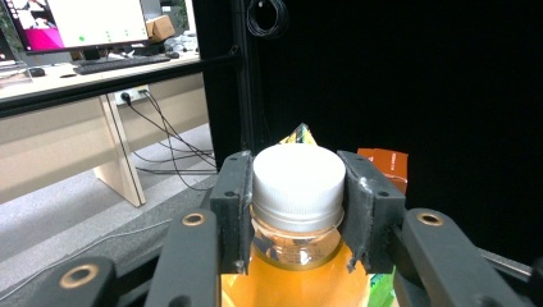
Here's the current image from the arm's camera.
is the keyboard at (115, 62) further away than 10 ft from cam -> nope
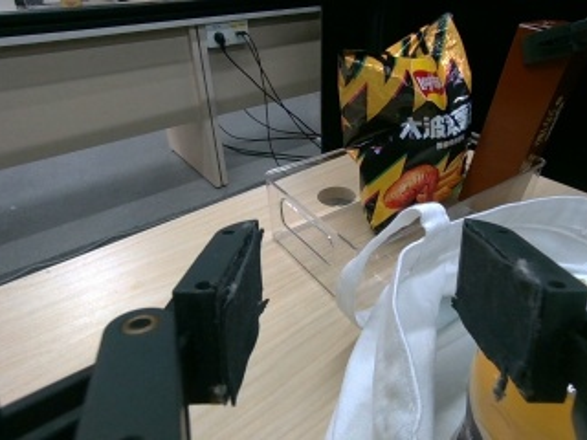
is the point at (204, 367) further away than 0.12 ft from cam -> yep
